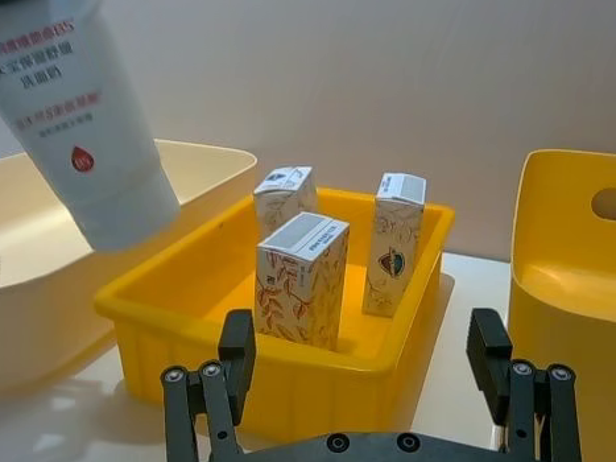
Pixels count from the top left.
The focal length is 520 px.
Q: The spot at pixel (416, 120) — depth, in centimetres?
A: Roughly 49.1 centimetres from the viewpoint.
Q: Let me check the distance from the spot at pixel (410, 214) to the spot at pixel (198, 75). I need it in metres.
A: ~0.322 metres
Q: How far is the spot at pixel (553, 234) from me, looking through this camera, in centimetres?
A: About 46.7 centimetres.
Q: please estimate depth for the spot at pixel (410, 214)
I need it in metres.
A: The camera is 0.365 metres from the spot at pixel (410, 214).
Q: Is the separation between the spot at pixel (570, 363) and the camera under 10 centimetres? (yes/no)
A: no
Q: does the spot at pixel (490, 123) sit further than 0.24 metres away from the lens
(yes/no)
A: yes
